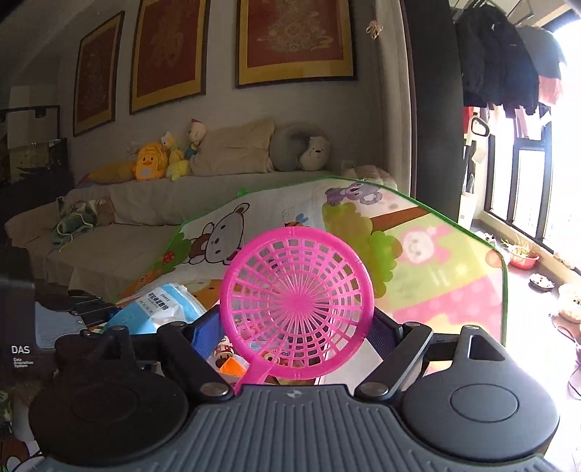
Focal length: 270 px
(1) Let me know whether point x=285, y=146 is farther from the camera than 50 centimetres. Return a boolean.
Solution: True
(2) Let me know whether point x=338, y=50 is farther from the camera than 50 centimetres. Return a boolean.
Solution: True
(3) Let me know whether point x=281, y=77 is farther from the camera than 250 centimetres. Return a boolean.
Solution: False
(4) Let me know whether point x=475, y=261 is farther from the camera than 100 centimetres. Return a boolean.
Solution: False
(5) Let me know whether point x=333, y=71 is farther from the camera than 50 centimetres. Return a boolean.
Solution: True
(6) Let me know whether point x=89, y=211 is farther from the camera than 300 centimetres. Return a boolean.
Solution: False
